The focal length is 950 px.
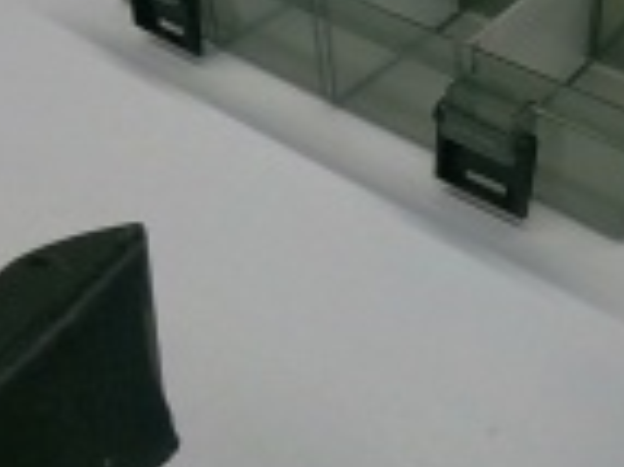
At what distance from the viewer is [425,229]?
0.238 metres

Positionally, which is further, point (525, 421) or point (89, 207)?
point (89, 207)

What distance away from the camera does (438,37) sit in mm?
224

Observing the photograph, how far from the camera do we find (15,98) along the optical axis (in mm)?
295

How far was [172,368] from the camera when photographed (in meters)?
0.217

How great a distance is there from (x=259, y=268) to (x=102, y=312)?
0.152 meters

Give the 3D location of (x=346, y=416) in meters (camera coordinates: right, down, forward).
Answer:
(0.008, 0.038, 0.202)

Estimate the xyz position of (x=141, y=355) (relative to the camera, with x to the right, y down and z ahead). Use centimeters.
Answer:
(-1.5, 1.1, 8.9)

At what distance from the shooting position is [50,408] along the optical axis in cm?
7.6

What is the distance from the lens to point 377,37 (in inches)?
9.41

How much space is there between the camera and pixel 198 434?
20.3 cm

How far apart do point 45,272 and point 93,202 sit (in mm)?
175

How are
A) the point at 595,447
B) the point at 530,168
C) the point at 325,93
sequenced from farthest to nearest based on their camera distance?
the point at 325,93 → the point at 530,168 → the point at 595,447

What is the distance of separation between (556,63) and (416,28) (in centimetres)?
5.3

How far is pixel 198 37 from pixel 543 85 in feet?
0.391

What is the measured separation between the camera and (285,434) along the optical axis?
20.1cm

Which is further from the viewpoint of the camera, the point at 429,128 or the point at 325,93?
the point at 325,93

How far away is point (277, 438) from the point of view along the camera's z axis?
0.657 ft

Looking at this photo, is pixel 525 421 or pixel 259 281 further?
pixel 259 281

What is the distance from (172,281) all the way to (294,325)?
0.109ft

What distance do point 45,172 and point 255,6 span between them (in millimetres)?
72

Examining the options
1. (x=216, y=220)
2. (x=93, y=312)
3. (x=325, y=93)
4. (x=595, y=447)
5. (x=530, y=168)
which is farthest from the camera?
(x=325, y=93)

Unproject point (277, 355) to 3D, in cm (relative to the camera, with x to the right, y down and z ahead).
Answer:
(-0.7, 2.7, 21.5)
